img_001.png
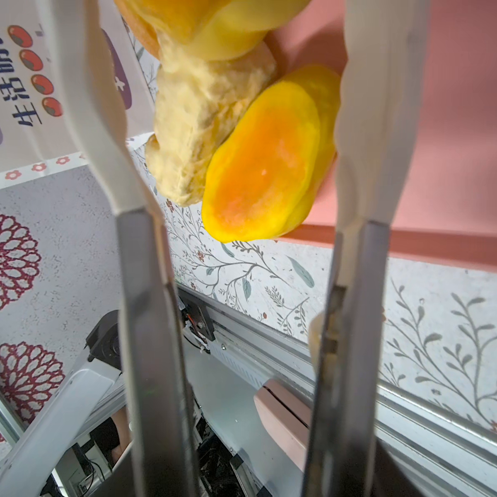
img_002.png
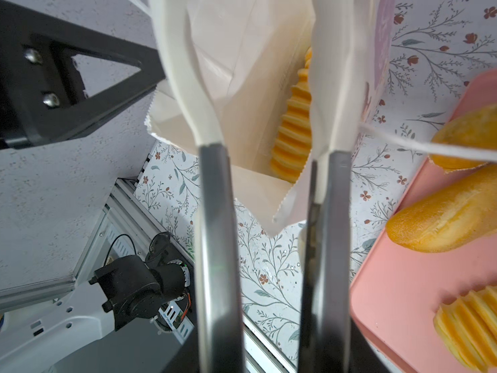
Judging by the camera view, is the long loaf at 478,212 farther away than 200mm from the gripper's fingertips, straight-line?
Yes

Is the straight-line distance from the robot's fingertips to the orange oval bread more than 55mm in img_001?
Yes

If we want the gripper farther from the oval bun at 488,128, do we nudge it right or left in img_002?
Left

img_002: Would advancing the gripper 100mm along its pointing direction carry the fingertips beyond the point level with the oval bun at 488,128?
No

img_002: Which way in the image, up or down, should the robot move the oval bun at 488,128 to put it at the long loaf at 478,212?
Down

